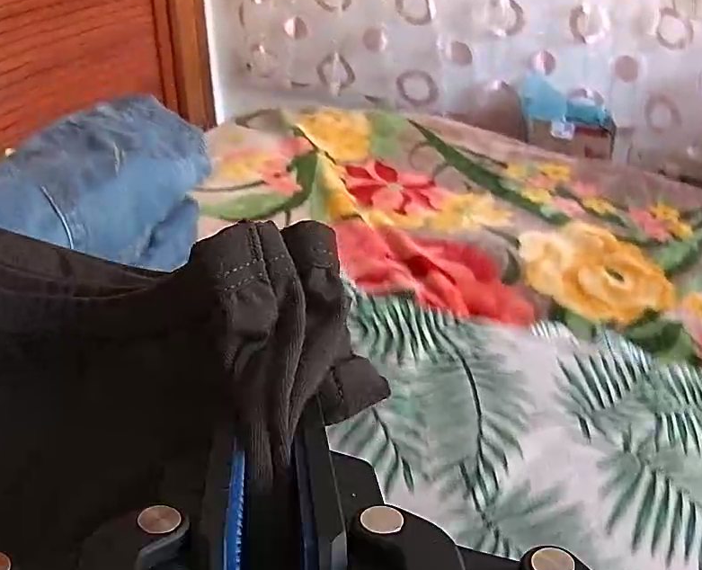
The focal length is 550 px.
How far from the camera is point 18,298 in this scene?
13.8 centimetres

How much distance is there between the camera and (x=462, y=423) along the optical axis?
0.318 metres

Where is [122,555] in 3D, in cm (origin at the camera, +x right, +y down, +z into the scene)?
(-2.8, 3.5, 6.4)

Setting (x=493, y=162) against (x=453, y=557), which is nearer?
(x=453, y=557)

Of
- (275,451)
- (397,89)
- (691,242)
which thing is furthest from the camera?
(397,89)

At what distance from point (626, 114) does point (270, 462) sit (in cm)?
197.7

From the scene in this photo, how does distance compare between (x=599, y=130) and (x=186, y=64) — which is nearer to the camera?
(x=186, y=64)

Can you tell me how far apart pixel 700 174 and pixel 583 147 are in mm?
491

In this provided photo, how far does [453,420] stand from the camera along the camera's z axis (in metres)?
0.320

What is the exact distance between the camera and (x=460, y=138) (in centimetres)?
133.7

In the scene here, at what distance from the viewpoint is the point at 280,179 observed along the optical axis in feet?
3.591

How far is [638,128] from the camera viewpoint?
171.8 cm

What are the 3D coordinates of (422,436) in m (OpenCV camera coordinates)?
(0.041, 0.083, 0.309)

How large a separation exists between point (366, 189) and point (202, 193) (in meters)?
0.331

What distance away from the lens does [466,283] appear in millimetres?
910

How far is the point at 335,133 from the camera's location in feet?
4.205

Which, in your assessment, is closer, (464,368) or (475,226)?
(464,368)

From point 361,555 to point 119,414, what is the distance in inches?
3.25

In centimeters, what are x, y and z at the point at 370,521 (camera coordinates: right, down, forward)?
(0.4, 3.4, 7.8)

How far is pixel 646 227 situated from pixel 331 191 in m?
0.654

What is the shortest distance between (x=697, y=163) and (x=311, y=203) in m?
1.441

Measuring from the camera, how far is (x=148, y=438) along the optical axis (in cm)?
12.9

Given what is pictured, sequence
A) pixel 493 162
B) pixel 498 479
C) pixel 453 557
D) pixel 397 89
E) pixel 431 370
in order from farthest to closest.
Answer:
pixel 397 89 → pixel 493 162 → pixel 431 370 → pixel 498 479 → pixel 453 557
